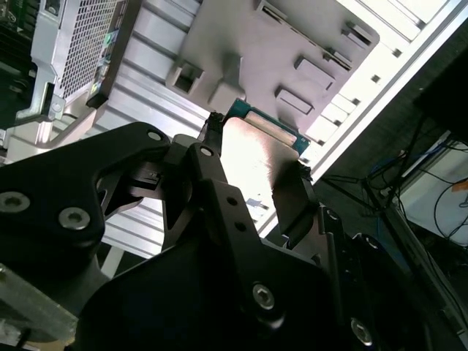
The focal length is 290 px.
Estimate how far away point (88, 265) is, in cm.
6.5
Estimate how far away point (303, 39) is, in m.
0.373
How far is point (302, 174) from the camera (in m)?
0.144
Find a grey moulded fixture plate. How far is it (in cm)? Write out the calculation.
Position in the image: (283, 56)
Endpoints: (186, 35), (352, 74)
Size in pixels = √((352 - 186)² + (74 - 35)²) = 171 px
Actual size ≈ 22.9 cm
Depth = focal length · actual size / size in pixels = 290 · 22.9 / 171 = 38.8 cm
